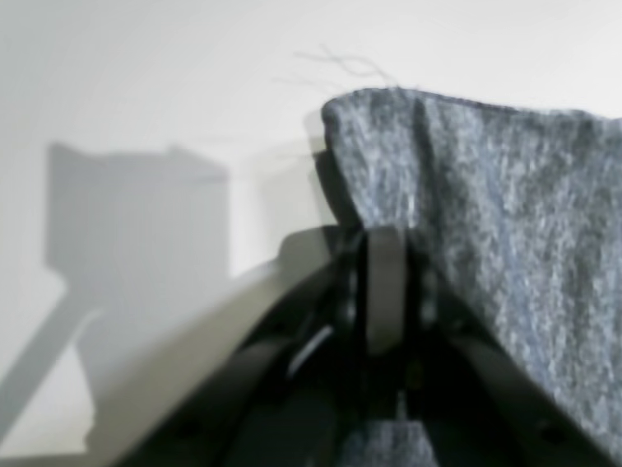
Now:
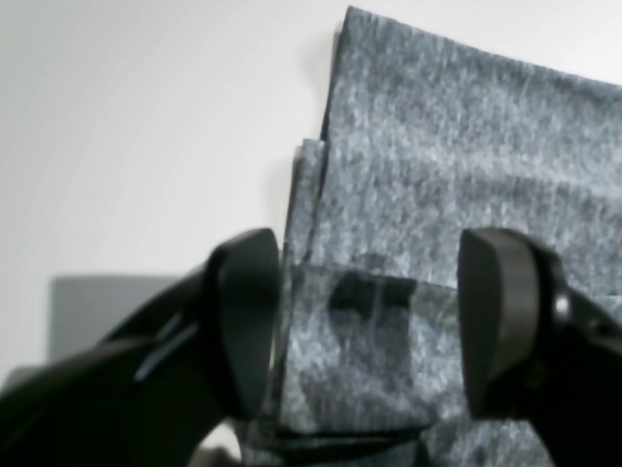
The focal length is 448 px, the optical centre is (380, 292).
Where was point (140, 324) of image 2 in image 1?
on the gripper
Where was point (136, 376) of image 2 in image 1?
on the gripper
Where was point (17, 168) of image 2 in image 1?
out of view
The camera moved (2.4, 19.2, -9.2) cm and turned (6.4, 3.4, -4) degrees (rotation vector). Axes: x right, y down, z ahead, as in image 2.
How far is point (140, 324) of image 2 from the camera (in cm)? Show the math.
In image 1: it moves with the camera, so can't triangulate
Estimated depth ~ 7.7 cm
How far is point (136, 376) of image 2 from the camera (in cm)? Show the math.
In image 1: it moves with the camera, so can't triangulate
Estimated depth ~ 6.8 cm
